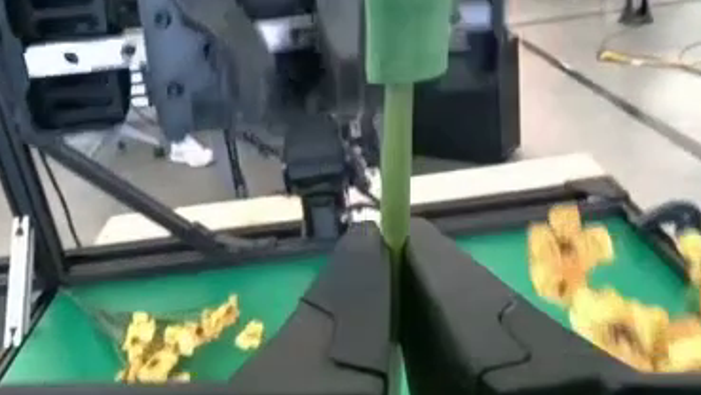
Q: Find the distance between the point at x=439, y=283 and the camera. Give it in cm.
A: Approximately 8.1 cm.
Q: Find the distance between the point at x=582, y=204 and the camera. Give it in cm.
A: Approximately 83.5 cm.
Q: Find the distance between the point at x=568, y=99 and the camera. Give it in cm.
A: Approximately 362.0 cm.
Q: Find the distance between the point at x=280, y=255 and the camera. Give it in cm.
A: Approximately 81.1 cm.
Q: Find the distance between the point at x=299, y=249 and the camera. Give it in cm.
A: Approximately 81.1 cm.
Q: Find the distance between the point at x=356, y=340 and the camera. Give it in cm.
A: Approximately 6.6 cm.
